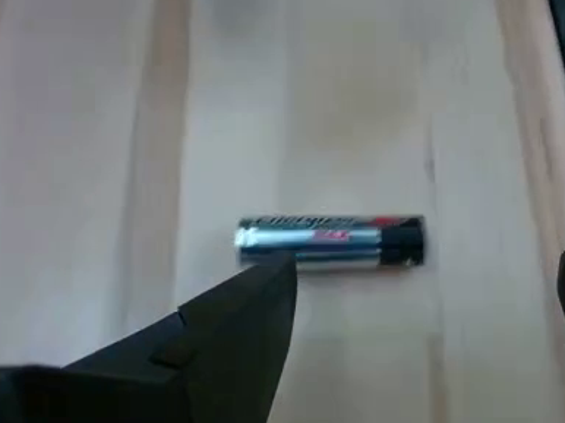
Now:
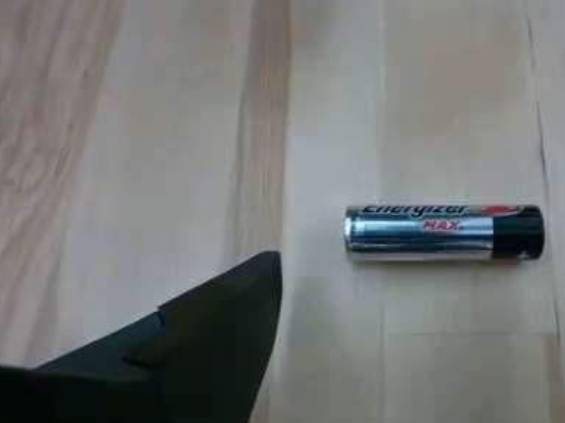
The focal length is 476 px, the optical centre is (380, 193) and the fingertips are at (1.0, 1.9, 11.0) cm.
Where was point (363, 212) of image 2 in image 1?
[257, 223]
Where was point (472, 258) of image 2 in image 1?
[360, 266]
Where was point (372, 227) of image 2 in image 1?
[265, 237]
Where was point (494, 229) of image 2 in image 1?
[381, 238]
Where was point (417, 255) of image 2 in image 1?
[308, 264]
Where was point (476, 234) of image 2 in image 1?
[364, 244]
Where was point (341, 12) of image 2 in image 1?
[244, 21]
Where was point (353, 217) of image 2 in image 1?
[247, 227]
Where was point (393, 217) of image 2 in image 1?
[285, 227]
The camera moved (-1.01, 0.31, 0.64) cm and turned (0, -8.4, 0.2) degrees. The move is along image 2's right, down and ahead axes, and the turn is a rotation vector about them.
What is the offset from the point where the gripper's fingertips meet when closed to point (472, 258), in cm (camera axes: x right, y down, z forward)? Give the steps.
Same point in image 1: (360, 266)
Lens distortion: small
With the camera's turn undone = (360, 266) rotated by (0, 8.4, -0.2) degrees = (430, 266)
Disparity in x = 430 - 472 = -42 px
Pixels from centre = 430 - 380 = 50 px
Depth = (focal length * move right - pixels from centre * move ahead) / disparity = (476 * (-1.01) - 50 * 0.64) / (-42) = (-480.76 - 32) / (-42) = -512.76 / (-42) = 12.2 cm
Right of the camera = (x - centre x) * depth / focal length = (472 - 380) * 12.2 / 476 = 2.4 cm
Down from the camera = (y - centre y) * depth / focal length = (258 - 193) * 12.2 / 476 = 1.7 cm
From the fingertips = (right, down, depth) - fingertips = (2.4, 1.7, 12.2) - (1.0, 1.9, 11.0) = (1.4, -0.2, 1.2) cm
If I closed now, would that point be between the fingertips? maybe
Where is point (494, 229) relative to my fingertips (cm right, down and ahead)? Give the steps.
Same point in image 1: (381, 238)
Lens distortion: small
With the camera's turn undone = (381, 238) rotated by (0, 8.4, -0.2) degrees = (451, 238)
Disparity in x = 451 - 494 = -43 px
Pixels from centre = 451 - 380 = 71 px
Depth = (focal length * move right - pixels from centre * move ahead) / disparity = (476 * (-1.01) - 71 * 0.64) / (-43) = (-480.76 - 45.44) / (-43) = -526.2 / (-43) = 12.2 cm
Right of the camera = (x - centre x) * depth / focal length = (494 - 380) * 12.2 / 476 = 2.9 cm
Down from the camera = (y - centre y) * depth / focal length = (229 - 193) * 12.2 / 476 = 0.9 cm
From the fingertips = (right, down, depth) - fingertips = (2.9, 0.9, 12.2) - (1.0, 1.9, 11.0) = (1.9, -1.0, 1.2) cm
If I closed now, would that point be between the fingertips? no
